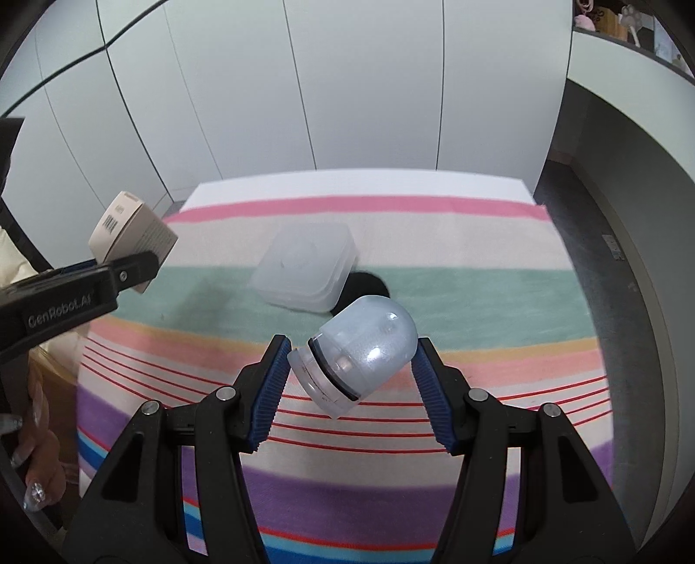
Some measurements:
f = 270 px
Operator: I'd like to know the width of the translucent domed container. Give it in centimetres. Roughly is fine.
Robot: 4
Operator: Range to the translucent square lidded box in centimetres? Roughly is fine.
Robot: 22
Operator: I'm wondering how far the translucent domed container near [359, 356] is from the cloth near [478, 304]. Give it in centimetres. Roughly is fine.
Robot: 16
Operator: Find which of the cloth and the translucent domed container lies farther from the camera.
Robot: cloth
